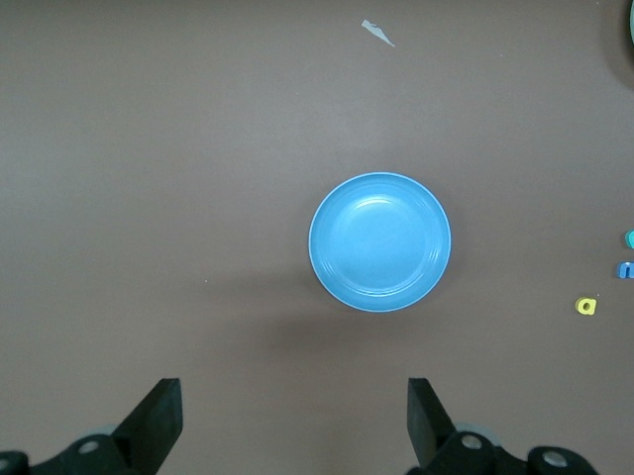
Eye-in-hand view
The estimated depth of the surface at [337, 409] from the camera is 23.4 in.
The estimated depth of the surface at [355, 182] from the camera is 20.9 in.
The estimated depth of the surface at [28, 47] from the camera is 21.0 in.
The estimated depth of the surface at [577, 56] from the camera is 20.4 in.
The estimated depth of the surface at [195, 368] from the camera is 23.3 in.
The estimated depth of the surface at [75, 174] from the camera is 21.9 in.
